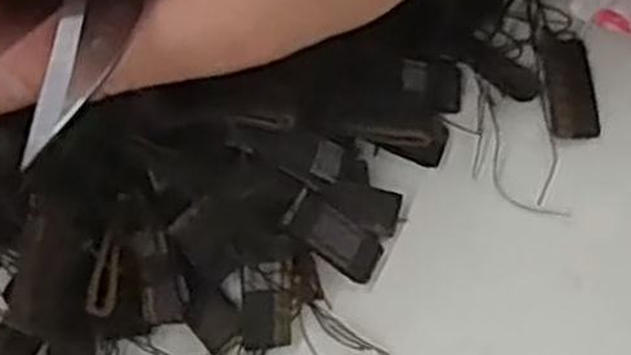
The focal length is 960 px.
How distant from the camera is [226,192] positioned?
0.185 meters

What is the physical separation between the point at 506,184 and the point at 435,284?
28 mm

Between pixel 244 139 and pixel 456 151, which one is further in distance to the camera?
pixel 456 151

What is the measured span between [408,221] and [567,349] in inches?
1.65

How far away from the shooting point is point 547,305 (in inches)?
7.91

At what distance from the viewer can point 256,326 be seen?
0.195 meters

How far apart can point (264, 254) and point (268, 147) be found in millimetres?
22

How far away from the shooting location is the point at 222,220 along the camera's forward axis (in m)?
0.187

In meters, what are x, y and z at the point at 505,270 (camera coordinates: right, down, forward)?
(0.040, 0.020, 0.203)

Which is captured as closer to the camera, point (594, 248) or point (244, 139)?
point (244, 139)

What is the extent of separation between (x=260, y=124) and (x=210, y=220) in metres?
0.022

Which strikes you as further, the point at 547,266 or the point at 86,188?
the point at 547,266

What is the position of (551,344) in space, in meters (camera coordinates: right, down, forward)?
(0.049, 0.035, 0.199)

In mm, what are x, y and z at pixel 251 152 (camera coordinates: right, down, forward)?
(-12, -5, 184)

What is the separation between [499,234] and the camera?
206 mm

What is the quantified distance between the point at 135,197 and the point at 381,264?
0.054m

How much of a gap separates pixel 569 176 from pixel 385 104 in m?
0.044

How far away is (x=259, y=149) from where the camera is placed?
0.184 meters

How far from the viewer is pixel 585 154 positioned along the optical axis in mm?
211

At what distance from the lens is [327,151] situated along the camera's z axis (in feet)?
0.621

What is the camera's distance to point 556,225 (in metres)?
0.206
